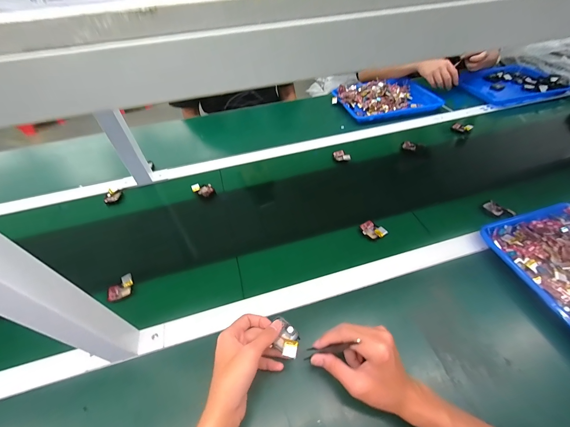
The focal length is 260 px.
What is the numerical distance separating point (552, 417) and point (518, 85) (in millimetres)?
1109

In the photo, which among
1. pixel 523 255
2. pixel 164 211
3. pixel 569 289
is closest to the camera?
pixel 569 289

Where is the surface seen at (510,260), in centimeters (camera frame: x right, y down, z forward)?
(40.8, 8.5, 46.3)

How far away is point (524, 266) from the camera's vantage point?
45.7 cm

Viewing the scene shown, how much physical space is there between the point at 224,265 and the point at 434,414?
0.493m

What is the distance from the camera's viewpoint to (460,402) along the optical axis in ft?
1.166

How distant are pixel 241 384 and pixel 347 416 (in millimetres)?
160

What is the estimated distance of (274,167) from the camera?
1208 mm

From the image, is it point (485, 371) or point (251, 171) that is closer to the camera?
point (485, 371)

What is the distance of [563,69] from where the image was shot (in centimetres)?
91.5

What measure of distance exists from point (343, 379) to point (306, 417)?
0.274ft

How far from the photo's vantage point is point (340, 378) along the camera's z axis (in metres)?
0.330

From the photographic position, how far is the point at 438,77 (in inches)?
34.97

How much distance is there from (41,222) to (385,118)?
0.985 metres

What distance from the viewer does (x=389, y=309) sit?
0.471 meters

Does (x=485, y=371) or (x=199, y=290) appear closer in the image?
(x=485, y=371)

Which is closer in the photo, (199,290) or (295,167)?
(199,290)

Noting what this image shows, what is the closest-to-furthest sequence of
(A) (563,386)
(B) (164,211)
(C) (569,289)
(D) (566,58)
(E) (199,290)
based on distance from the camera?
(A) (563,386) < (C) (569,289) < (E) (199,290) < (B) (164,211) < (D) (566,58)

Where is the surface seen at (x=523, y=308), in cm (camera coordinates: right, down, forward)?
(40.5, 16.1, 43.4)

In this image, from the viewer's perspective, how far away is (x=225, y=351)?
13.24 inches

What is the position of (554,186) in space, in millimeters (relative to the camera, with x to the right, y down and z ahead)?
(796, -79, 756)

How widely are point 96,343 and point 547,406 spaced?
62.0cm

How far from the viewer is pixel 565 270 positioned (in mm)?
444
